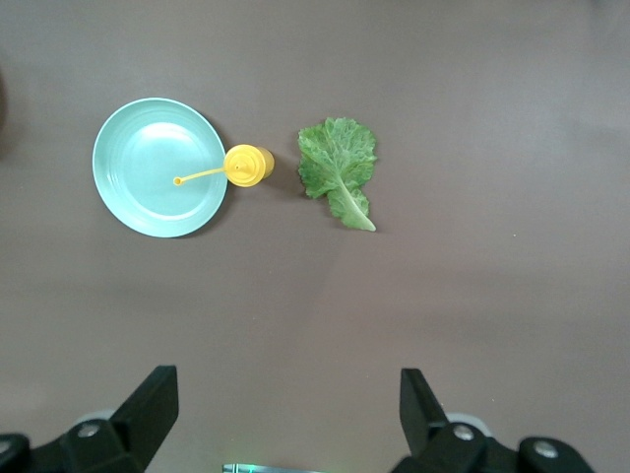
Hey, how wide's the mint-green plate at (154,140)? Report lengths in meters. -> approximately 0.176 meters
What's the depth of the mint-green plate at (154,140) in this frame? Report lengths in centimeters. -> approximately 55.8 centimeters
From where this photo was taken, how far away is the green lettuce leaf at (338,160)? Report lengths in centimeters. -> approximately 54.4 centimeters
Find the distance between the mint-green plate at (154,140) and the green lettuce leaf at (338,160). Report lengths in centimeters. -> approximately 27.2 centimeters
